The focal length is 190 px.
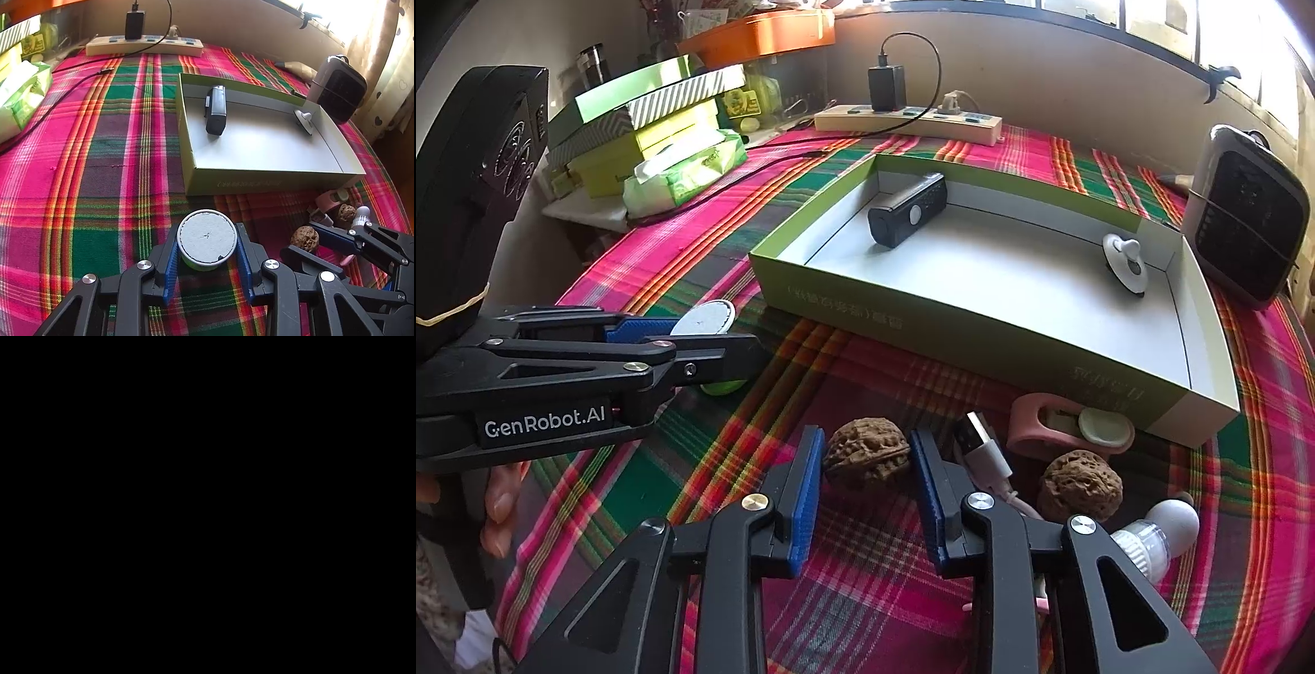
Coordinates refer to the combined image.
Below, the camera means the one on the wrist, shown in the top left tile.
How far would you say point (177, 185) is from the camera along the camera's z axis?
0.15 metres

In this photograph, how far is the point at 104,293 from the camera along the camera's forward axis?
57 mm

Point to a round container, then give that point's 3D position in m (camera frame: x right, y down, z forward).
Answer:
(206, 237), at (0.000, 0.038, 0.098)

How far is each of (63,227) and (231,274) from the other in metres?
0.13

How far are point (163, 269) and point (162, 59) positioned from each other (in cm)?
34.8

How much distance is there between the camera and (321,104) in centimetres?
30.1

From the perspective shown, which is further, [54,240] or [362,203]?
[362,203]

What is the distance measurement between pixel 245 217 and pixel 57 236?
148mm

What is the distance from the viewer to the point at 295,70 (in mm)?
450

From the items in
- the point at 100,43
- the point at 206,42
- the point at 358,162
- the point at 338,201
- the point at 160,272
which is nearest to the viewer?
the point at 160,272

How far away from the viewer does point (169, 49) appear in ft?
1.06

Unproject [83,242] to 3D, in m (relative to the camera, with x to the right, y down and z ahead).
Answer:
(-0.087, 0.050, 0.102)

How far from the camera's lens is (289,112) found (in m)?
0.27

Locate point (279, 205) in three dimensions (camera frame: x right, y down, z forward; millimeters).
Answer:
(66, 34, 161)

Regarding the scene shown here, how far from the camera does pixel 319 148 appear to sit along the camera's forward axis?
24.1cm

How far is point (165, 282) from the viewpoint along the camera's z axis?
68 millimetres

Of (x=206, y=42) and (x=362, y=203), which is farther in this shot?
(x=206, y=42)

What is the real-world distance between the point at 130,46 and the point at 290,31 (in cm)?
50.5
